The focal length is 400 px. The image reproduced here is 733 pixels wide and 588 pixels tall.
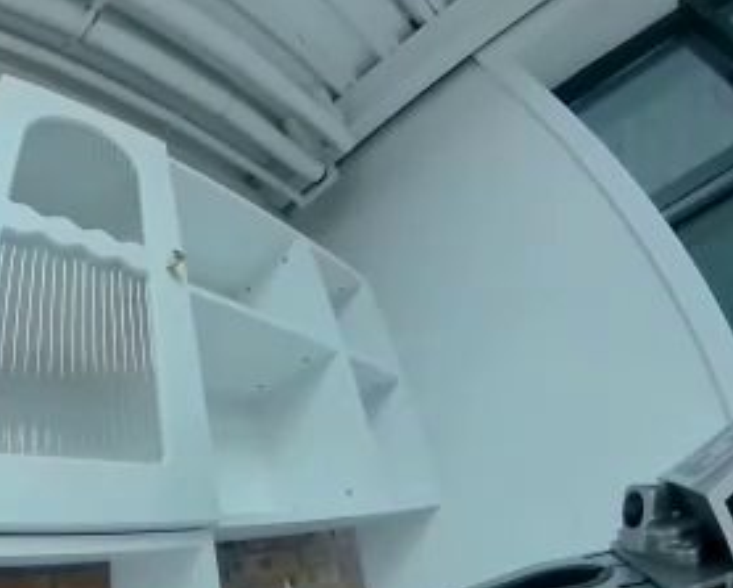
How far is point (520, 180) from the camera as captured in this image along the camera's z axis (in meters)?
1.430

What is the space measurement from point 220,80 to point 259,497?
1513 millimetres

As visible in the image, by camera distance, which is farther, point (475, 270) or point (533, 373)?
point (475, 270)

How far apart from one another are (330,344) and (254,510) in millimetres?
373

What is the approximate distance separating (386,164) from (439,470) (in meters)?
1.178

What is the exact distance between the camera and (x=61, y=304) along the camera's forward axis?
326 millimetres

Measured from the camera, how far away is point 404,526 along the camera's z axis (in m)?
0.902

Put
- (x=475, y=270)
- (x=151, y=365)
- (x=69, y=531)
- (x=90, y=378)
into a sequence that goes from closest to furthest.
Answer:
(x=69, y=531)
(x=90, y=378)
(x=151, y=365)
(x=475, y=270)

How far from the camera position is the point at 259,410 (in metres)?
0.852

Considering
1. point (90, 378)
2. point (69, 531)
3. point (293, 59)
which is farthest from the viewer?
point (293, 59)

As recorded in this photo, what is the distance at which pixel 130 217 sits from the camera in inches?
19.77

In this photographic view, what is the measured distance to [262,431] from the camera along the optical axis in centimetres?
83.1

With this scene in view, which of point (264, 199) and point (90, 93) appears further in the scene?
point (264, 199)

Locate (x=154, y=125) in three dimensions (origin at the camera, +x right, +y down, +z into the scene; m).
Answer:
(-0.650, -0.612, 1.233)

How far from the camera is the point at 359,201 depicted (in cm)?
174.5

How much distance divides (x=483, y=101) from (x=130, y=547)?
1.769 m

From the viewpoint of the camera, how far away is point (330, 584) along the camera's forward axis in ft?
2.879

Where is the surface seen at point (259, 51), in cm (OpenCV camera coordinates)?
(-34.2, -98.7, 155.4)

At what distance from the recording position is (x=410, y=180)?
5.415 ft

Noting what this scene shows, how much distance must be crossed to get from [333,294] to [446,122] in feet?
2.998

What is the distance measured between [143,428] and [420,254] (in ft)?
4.210

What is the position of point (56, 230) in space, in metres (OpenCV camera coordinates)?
(-0.325, -0.093, 0.360)

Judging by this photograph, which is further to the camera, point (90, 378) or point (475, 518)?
point (475, 518)
